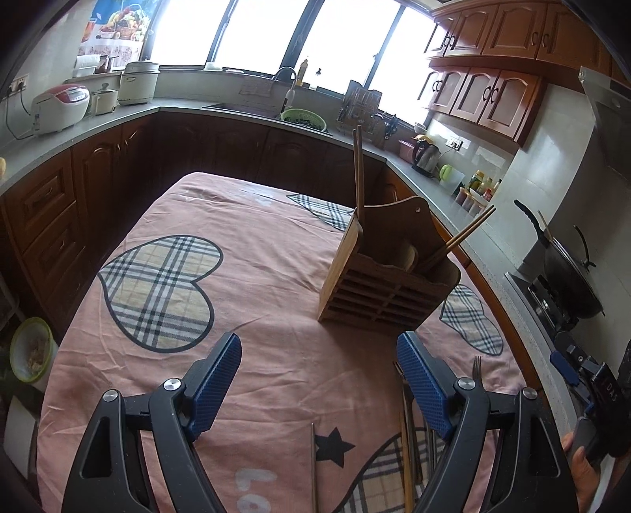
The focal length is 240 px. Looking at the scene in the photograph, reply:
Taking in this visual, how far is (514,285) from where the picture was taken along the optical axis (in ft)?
1.909

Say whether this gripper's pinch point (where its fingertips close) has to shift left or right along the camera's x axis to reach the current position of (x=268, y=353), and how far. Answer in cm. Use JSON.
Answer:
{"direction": "left", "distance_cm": 5.3}

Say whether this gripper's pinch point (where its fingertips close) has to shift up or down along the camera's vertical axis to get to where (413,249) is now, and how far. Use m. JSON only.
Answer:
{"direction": "up", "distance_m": 0.054}

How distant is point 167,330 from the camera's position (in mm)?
241

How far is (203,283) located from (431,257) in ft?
1.014

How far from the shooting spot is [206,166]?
4.677 feet

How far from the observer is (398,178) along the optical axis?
128.0 centimetres

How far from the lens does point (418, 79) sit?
1.766m

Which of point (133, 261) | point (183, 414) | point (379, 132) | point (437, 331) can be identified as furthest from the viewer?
point (379, 132)

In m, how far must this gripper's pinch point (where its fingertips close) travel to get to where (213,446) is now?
0.166

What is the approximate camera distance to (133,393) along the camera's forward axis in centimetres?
17.2

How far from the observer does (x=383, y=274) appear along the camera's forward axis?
0.909ft

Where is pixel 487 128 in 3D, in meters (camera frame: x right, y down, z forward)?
(0.991, -0.795, 0.998)

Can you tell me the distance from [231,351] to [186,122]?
1640 mm

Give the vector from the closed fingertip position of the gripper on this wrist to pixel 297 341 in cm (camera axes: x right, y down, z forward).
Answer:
(-2.1, 5.7, 16.4)

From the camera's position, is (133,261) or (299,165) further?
(299,165)

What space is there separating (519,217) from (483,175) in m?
0.540

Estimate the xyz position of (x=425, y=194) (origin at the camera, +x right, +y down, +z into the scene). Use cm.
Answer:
(49.5, -32.3, 100.2)

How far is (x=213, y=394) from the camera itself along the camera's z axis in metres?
0.079

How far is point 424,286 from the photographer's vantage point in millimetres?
282

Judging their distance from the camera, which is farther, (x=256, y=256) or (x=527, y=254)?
(x=527, y=254)

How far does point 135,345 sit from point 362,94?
7.254 ft

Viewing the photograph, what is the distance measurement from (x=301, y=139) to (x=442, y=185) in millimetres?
956

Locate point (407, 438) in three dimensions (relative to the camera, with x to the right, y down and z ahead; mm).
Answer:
(108, 201, 225)

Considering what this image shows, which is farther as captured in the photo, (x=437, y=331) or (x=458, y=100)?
(x=458, y=100)

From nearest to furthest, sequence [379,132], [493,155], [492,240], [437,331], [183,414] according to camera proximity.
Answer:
[183,414], [437,331], [492,240], [493,155], [379,132]

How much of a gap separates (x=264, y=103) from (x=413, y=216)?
82.43 inches
